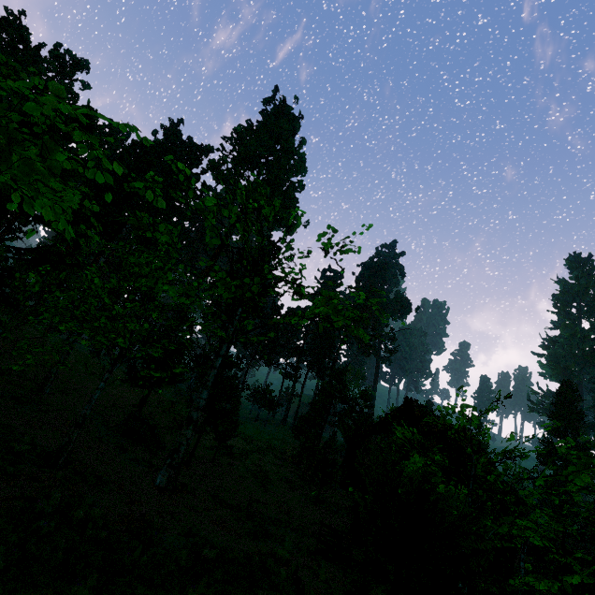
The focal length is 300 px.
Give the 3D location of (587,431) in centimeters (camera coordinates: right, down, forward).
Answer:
(6442, 2988, 6664)

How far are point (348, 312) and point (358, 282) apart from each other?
198 ft

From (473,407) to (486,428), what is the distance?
3.37 ft

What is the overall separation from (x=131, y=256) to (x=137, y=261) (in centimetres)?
34

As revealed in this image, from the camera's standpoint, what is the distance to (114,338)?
28.3 feet

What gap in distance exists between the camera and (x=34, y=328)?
26.9 metres

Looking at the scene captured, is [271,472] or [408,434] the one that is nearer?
[408,434]

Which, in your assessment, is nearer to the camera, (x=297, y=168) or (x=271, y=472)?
(x=271, y=472)

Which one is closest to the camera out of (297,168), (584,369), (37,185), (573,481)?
(37,185)

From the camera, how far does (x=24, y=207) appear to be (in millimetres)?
2437

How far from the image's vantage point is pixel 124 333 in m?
9.37

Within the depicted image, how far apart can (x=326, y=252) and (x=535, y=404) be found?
94.5m

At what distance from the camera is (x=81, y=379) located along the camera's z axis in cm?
2792

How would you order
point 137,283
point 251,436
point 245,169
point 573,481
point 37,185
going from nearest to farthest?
point 37,185, point 573,481, point 137,283, point 251,436, point 245,169

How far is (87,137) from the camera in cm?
259

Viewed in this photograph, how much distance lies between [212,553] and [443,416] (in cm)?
666

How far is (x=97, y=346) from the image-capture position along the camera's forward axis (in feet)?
32.6

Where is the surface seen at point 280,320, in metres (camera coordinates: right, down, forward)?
(-0.71, 0.94, 12.30)

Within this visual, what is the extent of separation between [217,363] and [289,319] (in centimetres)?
414

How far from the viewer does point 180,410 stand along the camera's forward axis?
106 feet

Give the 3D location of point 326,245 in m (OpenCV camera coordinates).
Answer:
(1.27, -2.24, 12.92)

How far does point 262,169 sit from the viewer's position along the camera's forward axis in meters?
47.1

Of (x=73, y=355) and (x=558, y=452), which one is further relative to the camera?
(x=73, y=355)
